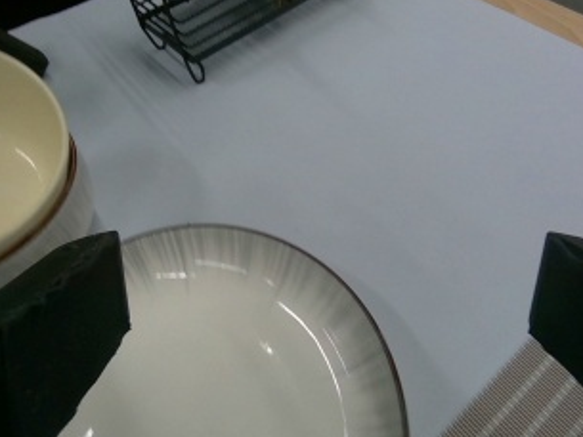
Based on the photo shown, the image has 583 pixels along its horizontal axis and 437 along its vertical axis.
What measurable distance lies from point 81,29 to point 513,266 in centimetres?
41.1

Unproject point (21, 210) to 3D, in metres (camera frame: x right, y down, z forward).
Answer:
(-0.148, -0.004, 0.226)

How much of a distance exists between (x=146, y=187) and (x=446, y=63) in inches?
9.99

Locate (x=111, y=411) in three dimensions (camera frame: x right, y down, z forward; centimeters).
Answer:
(-8.4, 9.1, 19.3)

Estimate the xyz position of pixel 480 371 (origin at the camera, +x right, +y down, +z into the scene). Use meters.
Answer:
(0.095, 0.077, 0.208)

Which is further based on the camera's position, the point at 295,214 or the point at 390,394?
the point at 295,214

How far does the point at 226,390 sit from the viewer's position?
0.20 metres

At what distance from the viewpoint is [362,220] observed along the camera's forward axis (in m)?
0.26

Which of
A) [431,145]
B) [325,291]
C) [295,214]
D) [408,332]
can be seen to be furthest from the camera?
[431,145]

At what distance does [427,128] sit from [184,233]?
0.19m

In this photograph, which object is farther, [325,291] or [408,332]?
[408,332]

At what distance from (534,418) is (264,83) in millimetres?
281

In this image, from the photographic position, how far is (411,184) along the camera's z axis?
0.894 ft

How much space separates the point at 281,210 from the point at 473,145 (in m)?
0.14

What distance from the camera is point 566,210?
25.7 centimetres

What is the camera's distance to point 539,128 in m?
0.29

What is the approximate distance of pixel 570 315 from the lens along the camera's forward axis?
0.08m

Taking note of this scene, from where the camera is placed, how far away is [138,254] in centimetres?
21.1

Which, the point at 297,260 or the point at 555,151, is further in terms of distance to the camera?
the point at 555,151

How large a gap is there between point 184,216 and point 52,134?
87 mm

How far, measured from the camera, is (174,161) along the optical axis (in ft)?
0.96

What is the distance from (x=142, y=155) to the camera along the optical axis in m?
0.30

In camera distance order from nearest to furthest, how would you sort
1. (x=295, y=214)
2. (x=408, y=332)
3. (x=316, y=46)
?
(x=408, y=332), (x=295, y=214), (x=316, y=46)
